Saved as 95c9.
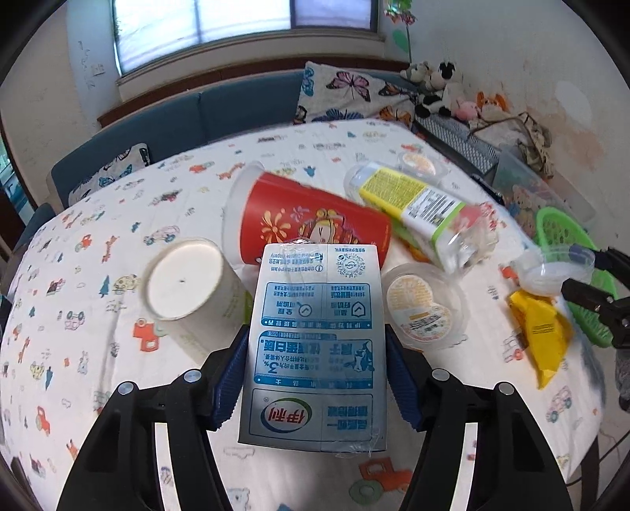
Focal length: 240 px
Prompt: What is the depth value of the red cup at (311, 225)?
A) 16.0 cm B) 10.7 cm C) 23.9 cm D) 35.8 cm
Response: A)

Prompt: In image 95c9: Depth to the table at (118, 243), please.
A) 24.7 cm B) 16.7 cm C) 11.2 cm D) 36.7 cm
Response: A)

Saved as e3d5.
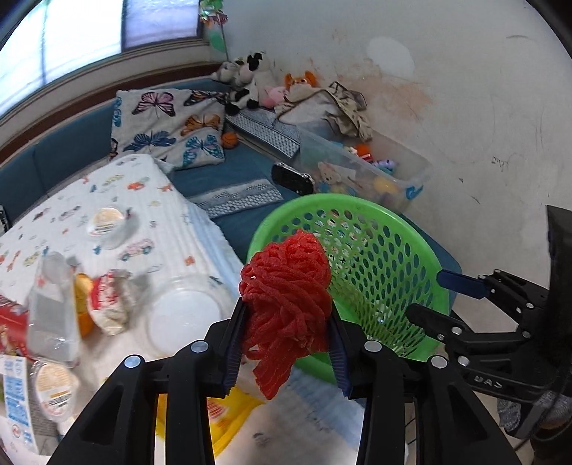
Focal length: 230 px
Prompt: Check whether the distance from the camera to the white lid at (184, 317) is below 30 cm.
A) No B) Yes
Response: B)

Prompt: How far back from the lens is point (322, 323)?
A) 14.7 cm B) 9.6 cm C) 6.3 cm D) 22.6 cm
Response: B)

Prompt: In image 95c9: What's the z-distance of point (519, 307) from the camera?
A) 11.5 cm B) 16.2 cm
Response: B)

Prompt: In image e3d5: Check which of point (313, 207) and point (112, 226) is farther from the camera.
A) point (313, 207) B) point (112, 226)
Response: A)

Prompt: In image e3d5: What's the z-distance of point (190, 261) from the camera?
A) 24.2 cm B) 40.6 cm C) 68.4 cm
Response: A)

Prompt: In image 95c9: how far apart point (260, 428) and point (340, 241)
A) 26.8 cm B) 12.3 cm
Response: B)

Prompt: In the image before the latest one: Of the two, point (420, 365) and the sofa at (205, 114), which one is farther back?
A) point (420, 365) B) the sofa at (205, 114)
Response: B)

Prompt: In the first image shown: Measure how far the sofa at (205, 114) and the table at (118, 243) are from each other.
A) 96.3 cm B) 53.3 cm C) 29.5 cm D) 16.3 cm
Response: A)

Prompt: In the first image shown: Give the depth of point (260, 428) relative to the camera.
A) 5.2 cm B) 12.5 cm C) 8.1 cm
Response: C)

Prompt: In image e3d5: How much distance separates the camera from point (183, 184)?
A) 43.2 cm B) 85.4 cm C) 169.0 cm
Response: B)

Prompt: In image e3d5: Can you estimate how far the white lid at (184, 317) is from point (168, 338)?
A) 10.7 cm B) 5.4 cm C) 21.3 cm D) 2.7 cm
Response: D)

